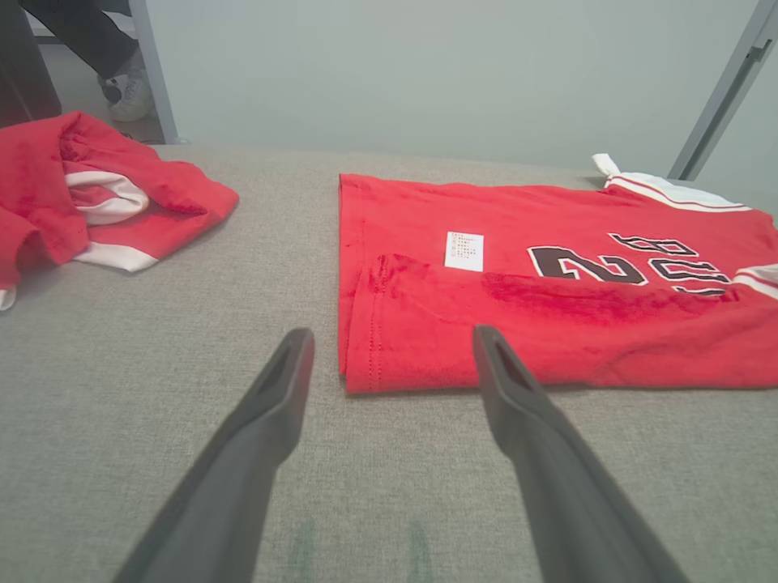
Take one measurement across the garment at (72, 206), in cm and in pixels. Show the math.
Physical span: about 9.9 cm
Edges: (47, 120), (88, 261)
Span in pixels = sqrt((88 - 47)^2 + (261 - 120)^2) = 147 px
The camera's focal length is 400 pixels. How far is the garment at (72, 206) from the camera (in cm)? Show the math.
Distance = focal length * physical span / span in pixels = 400 * 9.9 / 147 = 26.9 cm
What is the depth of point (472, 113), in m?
0.716
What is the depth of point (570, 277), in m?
0.282
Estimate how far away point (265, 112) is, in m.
0.716
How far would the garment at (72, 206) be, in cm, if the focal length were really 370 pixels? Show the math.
Distance = focal length * physical span / span in pixels = 370 * 9.9 / 147 = 24.9 cm
